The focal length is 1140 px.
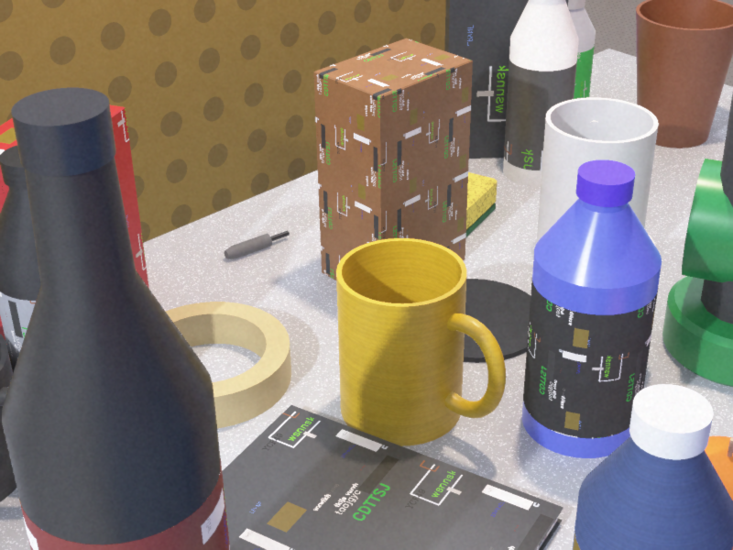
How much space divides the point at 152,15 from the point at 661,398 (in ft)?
2.493

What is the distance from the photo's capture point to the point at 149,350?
39.1cm

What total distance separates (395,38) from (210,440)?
3.138 feet

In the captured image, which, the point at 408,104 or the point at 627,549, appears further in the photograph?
the point at 408,104

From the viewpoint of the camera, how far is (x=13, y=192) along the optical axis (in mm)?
609

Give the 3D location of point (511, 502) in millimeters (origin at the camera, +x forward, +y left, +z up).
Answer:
(621, -79, -124)

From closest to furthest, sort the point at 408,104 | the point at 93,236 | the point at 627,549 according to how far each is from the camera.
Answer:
the point at 93,236 → the point at 627,549 → the point at 408,104

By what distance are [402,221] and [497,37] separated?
24.1 cm

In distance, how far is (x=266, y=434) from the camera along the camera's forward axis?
0.673 metres

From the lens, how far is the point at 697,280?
0.765 metres

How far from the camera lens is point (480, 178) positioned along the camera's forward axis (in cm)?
91.3

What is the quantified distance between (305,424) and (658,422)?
289 millimetres

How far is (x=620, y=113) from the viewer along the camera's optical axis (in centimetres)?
83.9

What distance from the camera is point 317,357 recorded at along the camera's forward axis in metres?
0.756

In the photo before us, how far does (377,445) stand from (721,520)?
0.253 meters

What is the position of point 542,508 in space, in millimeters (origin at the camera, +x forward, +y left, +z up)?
(617, -95, -126)

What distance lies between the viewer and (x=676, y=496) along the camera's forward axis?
0.439m

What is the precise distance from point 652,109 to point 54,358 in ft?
2.427

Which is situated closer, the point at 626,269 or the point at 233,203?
the point at 626,269

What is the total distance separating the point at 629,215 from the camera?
2.005 ft

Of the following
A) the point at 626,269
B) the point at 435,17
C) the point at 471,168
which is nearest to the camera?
the point at 626,269

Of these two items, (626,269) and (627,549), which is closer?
(627,549)

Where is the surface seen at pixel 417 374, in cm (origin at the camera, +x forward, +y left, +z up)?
(65.2, -2.9, -5.7)
